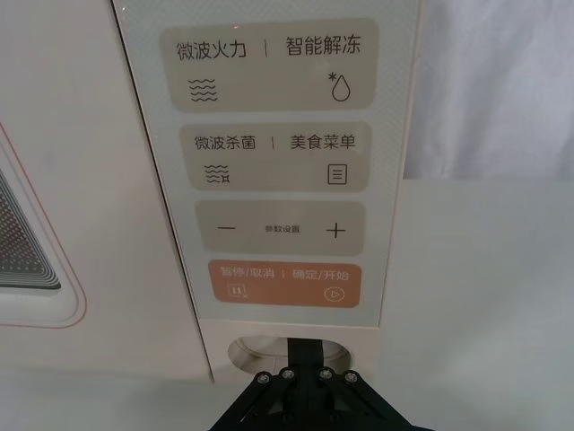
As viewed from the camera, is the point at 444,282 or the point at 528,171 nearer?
the point at 444,282

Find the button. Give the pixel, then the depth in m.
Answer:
[238, 292], 0.143 m

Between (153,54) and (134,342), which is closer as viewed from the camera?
(153,54)

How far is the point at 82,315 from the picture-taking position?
0.545ft

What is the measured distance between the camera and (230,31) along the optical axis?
9.1 centimetres

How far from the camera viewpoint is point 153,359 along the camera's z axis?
17.9cm

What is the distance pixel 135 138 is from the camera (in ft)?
0.366

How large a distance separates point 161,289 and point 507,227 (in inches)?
11.59

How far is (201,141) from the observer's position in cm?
10.9

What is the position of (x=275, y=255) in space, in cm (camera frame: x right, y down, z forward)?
(-0.4, 1.4, 13.1)

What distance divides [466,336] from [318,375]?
0.125 meters

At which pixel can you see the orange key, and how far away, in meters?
(284, 285), 0.138 meters

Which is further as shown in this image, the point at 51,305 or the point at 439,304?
the point at 439,304

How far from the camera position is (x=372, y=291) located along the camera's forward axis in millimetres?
136

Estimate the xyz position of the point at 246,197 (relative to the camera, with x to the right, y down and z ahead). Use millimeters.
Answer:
(-13, -7, 118)

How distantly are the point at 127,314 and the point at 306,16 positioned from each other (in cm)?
14.3

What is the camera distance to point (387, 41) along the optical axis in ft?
0.292

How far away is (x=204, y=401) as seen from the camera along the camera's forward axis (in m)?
0.190

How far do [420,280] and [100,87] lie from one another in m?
0.235
